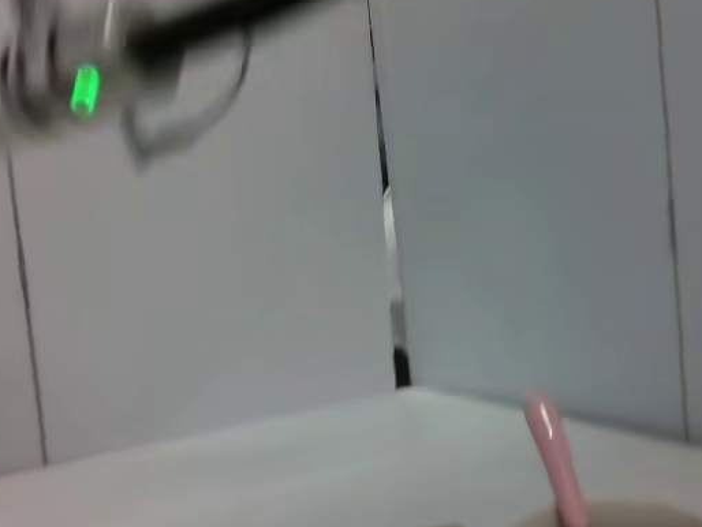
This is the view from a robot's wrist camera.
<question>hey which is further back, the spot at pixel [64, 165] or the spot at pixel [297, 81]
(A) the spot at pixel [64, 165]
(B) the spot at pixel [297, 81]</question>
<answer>B</answer>
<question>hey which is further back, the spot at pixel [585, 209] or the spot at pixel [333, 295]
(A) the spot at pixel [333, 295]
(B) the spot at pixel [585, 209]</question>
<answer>A</answer>
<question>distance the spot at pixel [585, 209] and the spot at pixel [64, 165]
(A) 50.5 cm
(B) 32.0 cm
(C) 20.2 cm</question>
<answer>A</answer>
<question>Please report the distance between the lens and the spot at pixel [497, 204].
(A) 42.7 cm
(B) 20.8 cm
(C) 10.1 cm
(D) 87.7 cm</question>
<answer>D</answer>
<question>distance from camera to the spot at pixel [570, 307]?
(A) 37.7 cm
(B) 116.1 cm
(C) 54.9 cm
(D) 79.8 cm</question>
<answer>D</answer>
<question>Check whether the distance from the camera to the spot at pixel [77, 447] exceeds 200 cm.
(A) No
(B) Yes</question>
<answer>A</answer>
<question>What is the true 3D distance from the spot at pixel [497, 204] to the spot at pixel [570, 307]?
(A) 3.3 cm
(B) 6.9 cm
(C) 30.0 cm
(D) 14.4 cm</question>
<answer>D</answer>
